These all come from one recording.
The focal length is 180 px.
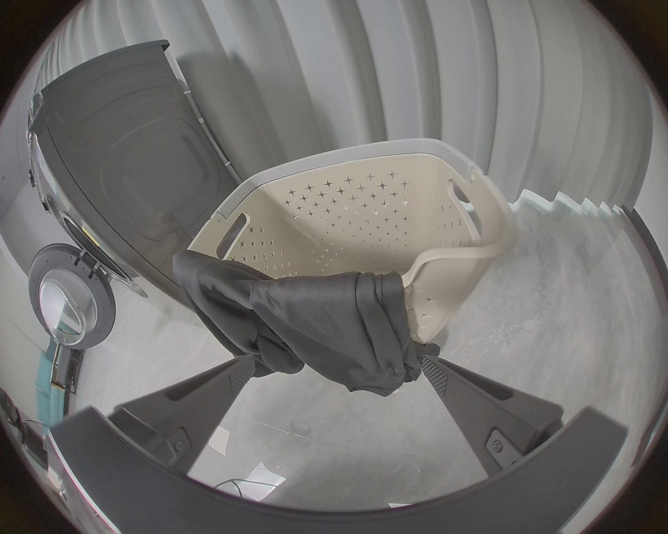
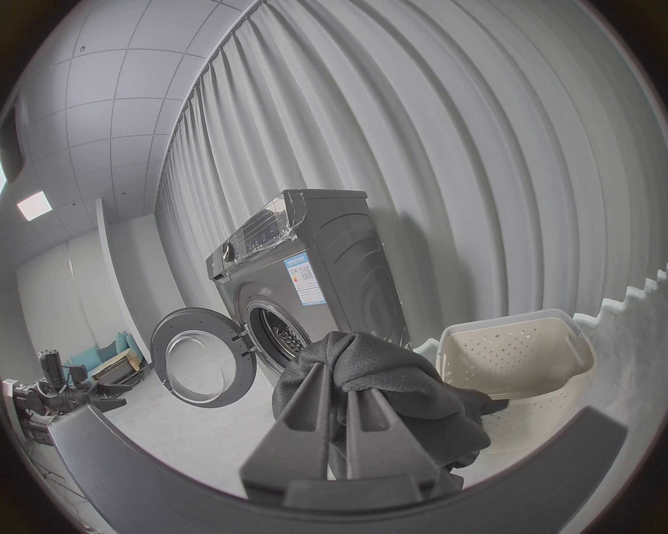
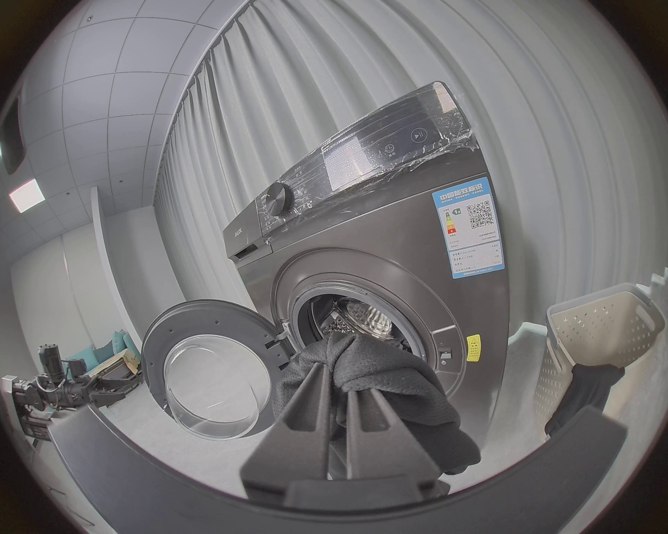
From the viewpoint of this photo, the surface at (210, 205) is 135.3 centimetres away.
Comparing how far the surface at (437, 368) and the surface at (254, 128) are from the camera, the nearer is the surface at (437, 368).
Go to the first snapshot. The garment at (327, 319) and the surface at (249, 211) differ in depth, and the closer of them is the garment at (327, 319).
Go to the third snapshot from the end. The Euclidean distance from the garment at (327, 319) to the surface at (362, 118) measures 55.5 centimetres.
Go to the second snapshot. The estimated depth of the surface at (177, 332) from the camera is 53.7 centimetres.
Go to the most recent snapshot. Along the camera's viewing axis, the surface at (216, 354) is 38.6 centimetres out.
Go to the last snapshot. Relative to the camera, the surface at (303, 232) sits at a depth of 30.5 centimetres.
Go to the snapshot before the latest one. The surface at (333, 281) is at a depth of 37.7 centimetres.
